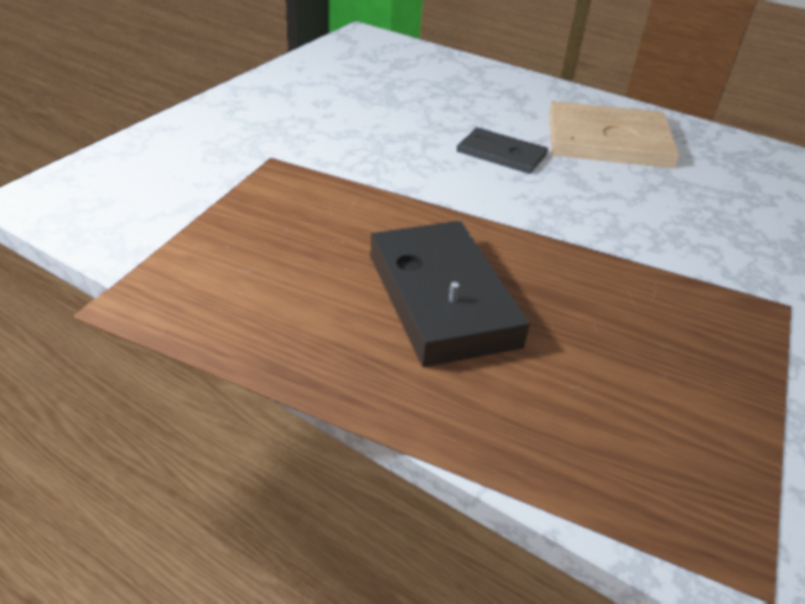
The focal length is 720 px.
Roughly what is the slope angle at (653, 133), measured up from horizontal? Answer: 0°
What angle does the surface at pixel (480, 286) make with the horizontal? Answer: 0°
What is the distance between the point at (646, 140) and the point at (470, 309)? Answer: 15.7 inches
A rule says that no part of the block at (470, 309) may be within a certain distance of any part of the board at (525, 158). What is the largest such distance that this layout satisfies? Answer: 6.4 inches
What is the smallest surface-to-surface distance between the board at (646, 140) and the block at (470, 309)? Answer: 8.6 inches
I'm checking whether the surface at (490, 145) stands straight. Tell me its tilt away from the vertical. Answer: 88°
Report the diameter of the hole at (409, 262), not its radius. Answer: 0.9 inches
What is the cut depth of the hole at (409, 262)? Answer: 0.3 inches
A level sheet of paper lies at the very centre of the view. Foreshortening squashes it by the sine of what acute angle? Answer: 41°
